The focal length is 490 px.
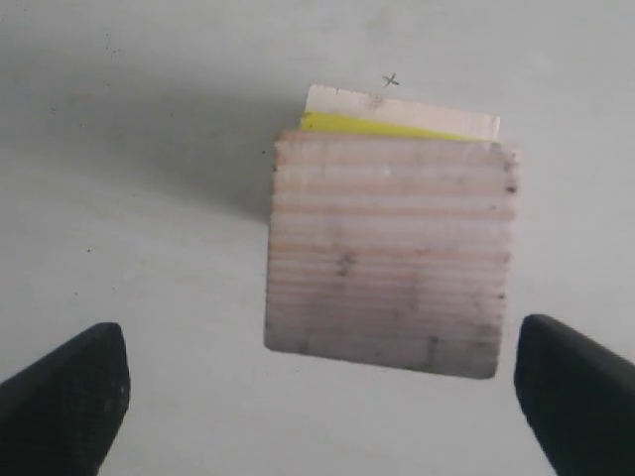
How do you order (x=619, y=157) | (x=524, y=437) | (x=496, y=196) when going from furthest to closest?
(x=524, y=437), (x=619, y=157), (x=496, y=196)

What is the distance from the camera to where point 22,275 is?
1.074 feet

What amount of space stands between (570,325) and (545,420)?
0.643ft

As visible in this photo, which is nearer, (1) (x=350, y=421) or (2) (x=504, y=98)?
(2) (x=504, y=98)

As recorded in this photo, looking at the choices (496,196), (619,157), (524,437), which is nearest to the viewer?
(496,196)

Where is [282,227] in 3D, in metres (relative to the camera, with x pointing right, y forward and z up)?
(-0.007, 0.104, -0.002)

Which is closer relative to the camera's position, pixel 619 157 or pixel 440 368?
pixel 440 368

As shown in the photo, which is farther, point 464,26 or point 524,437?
point 524,437

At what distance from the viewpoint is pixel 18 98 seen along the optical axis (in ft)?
1.030

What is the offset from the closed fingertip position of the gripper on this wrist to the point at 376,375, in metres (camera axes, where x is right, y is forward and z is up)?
(0.035, 0.179, -0.062)

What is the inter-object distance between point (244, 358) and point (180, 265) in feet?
0.235

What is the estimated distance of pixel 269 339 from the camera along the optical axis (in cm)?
10.8

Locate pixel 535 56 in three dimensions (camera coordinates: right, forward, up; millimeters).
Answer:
(119, 267, 88)

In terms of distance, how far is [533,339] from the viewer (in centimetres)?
11.1

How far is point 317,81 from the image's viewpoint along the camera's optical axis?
28.6 cm

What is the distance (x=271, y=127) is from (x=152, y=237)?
0.339 feet

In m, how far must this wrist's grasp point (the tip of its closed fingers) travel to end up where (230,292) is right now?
0.195

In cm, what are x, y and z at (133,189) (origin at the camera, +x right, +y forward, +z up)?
(-11.5, 30.9, 1.8)

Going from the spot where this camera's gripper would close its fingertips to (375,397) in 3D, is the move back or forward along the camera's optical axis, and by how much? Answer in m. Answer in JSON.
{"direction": "forward", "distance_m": 0.181}

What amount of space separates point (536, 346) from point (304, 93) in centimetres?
21.2

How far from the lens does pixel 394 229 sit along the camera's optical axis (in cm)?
10.1

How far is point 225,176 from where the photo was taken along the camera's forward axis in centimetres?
29.9

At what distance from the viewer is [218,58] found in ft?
0.961

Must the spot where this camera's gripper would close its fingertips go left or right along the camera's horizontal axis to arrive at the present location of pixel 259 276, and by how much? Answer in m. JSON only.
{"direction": "left", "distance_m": 0.037}

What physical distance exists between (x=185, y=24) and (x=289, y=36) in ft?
0.209

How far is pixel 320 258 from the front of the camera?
104 millimetres

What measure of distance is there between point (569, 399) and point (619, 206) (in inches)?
8.23
